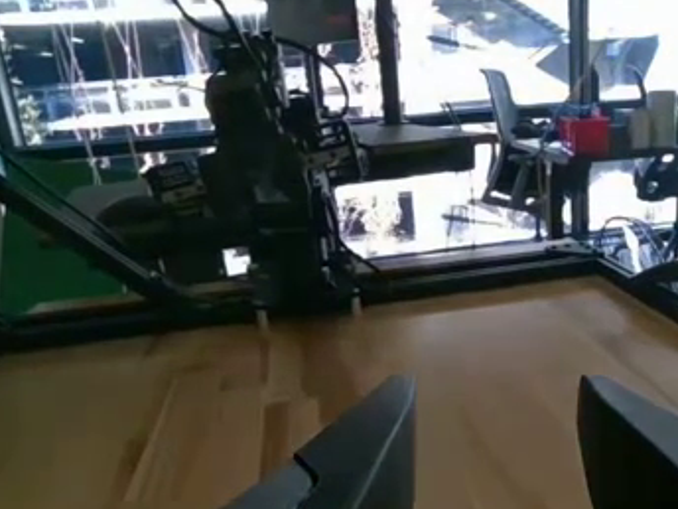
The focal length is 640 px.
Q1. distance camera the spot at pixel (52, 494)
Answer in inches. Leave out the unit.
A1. 18.3

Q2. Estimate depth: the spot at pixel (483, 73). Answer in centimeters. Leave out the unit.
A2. 333.8

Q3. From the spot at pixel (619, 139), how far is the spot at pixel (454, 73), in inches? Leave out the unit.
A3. 50.6

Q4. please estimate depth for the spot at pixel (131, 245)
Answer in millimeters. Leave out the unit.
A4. 1042

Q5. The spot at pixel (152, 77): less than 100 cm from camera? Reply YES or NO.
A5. NO

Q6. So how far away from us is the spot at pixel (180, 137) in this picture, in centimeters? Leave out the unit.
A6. 358.1

